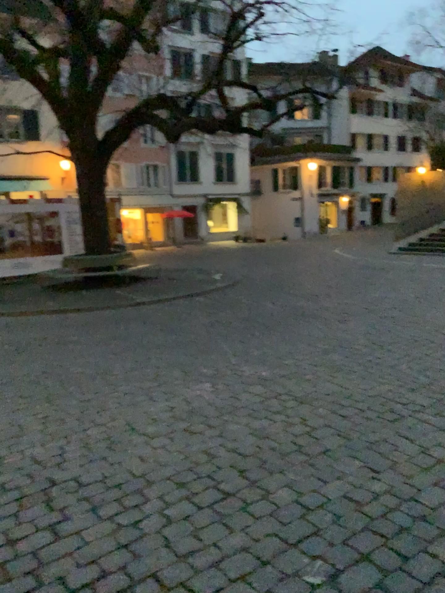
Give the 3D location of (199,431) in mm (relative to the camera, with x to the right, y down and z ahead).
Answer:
(-148, 939, 3299)

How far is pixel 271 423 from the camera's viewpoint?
335 centimetres

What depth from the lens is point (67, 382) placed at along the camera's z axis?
15.0 feet

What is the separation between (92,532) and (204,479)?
0.64 metres

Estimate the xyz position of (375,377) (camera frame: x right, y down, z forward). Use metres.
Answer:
(1.31, 0.74, 4.20)

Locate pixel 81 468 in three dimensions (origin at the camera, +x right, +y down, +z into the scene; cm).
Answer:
(-82, 104, 288)

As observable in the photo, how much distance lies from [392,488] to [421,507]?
7.2 inches

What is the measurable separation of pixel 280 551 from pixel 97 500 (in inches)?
39.1

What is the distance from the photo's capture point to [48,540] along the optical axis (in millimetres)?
2236

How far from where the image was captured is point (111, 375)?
4.74 metres

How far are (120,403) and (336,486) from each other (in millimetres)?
1992

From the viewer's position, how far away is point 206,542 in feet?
7.03

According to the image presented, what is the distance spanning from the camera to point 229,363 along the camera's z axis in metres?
4.93

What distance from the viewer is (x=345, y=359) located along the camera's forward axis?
4805 millimetres

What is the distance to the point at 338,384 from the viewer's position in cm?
408

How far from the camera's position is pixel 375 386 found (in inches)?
156

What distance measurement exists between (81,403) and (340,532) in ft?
8.13
